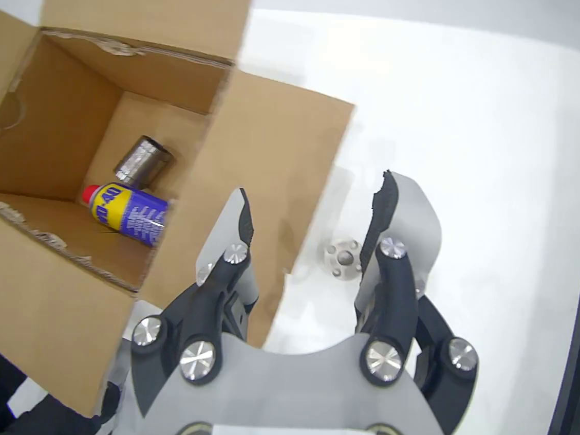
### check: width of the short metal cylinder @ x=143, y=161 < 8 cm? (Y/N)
Y

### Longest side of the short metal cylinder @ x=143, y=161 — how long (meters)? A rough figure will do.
about 0.08 m

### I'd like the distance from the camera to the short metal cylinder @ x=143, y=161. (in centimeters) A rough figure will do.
about 36 cm

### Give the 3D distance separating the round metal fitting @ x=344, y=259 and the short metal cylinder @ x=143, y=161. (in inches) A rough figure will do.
about 13 in

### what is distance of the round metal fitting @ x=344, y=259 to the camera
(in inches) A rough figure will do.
about 13 in

